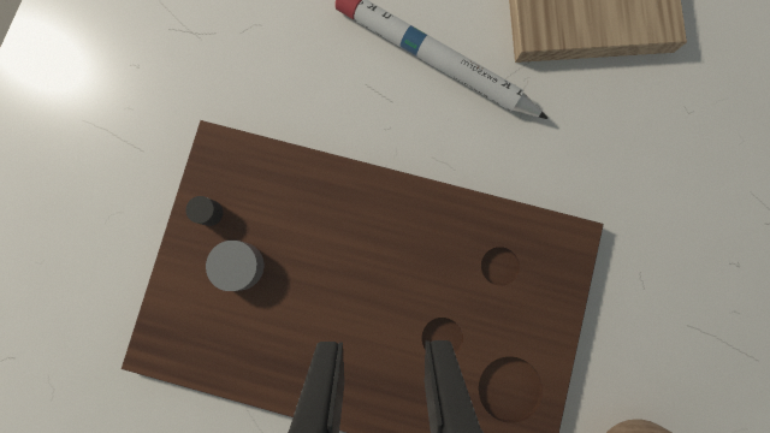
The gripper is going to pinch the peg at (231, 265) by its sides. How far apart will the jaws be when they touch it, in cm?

2.4 centimeters

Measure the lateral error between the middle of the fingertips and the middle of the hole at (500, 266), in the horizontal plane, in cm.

6.1 centimeters

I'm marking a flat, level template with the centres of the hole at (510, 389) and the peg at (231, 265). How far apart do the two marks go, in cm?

14.4 centimeters

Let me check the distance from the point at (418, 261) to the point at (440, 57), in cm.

10.5 centimeters

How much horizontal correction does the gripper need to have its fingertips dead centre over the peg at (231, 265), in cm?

7.7 centimeters

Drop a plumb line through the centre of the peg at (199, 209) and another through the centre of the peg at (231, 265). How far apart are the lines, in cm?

3.1 centimeters

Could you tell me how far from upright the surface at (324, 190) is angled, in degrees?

90°

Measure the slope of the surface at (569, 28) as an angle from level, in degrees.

0°

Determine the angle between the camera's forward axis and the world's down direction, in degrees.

7°

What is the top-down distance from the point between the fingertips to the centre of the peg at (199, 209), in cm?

10.3 centimeters

